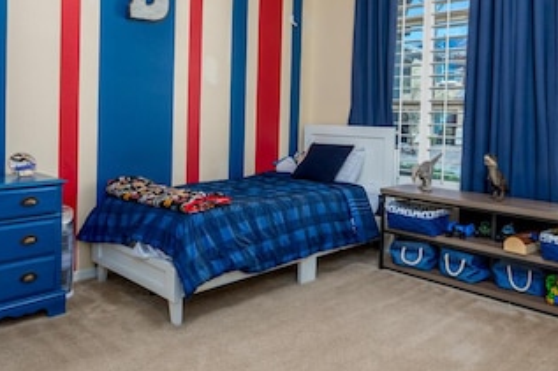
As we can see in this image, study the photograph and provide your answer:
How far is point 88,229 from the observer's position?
341 centimetres

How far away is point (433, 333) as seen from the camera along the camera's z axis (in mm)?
2706

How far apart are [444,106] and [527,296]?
1544 millimetres

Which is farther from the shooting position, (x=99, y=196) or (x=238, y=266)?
(x=99, y=196)

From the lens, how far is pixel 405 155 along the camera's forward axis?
417cm

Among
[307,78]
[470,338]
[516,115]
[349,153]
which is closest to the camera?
[470,338]

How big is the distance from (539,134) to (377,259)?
1580mm

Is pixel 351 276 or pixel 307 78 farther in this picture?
pixel 307 78

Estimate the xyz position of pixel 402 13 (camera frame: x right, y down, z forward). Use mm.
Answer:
(1074, -1503, 4071)

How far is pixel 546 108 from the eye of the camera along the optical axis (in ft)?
10.3

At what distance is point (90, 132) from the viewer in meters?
3.47

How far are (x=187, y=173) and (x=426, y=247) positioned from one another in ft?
6.41

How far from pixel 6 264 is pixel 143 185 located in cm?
92

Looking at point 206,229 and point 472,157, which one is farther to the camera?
point 472,157

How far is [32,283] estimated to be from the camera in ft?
9.26

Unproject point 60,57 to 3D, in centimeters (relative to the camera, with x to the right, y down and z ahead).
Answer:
(-143, -86, 326)

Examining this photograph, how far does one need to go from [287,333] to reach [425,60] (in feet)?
8.10

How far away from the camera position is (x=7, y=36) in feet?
9.93

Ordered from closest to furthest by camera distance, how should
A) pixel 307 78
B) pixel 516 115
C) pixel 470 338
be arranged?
1. pixel 470 338
2. pixel 516 115
3. pixel 307 78

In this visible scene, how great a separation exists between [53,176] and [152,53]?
3.84 ft

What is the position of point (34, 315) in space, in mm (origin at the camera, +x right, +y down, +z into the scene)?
(-1355, 706, 2929)

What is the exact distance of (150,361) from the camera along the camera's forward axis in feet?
7.93

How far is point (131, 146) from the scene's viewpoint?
368cm
